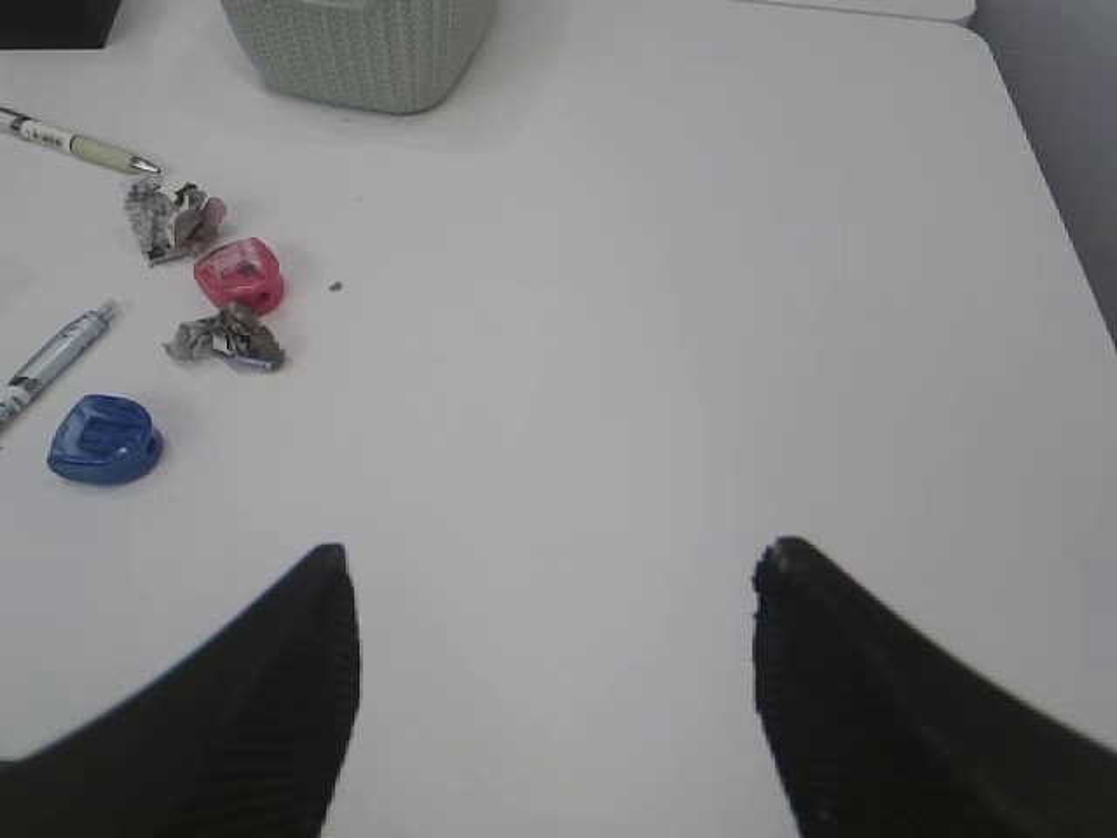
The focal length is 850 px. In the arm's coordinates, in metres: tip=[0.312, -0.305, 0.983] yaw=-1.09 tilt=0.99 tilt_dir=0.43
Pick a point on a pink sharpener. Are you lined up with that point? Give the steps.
Pink sharpener: pixel (238, 271)
Going straight down, the gripper lands at: (496, 784)
Offset right in the picture ≈ -0.133 m
Offset up in the picture ≈ 0.234 m
Picture right, in the arm's axes = (cos(yaw), sin(yaw)) = (cos(-1.09), sin(-1.09)) = (0.462, -0.887)
Picture up, in the arm's axes = (-sin(yaw), cos(yaw)) = (0.887, 0.462)
Move = offset right * picture right + offset up * picture up = -0.133 * (0.462, -0.887) + 0.234 * (0.887, 0.462) = (0.146, 0.226) m
New position = tip + move = (0.312, -0.305) + (0.146, 0.226) = (0.458, -0.079) m
Length of the move = sqrt(0.146^2 + 0.226^2) = 0.269 m
Lined up (within 0.02 m)? 0.269 >= 0.02, so no
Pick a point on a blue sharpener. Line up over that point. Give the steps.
Blue sharpener: pixel (107, 444)
Going straight down, the gripper lands at: (496, 784)
Offset right in the picture ≈ -0.167 m
Offset up in the picture ≈ 0.132 m
Picture right, in the arm's axes = (cos(yaw), sin(yaw)) = (cos(-1.09), sin(-1.09)) = (0.462, -0.887)
Picture up, in the arm's axes = (-sin(yaw), cos(yaw)) = (0.887, 0.462)
Move = offset right * picture right + offset up * picture up = -0.167 * (0.462, -0.887) + 0.132 * (0.887, 0.462) = (0.040, 0.209) m
New position = tip + move = (0.312, -0.305) + (0.040, 0.209) = (0.352, -0.096) m
Length of the move = sqrt(0.040^2 + 0.209^2) = 0.213 m
Already lined up (within 0.02 m)? 0.213 >= 0.02, so no
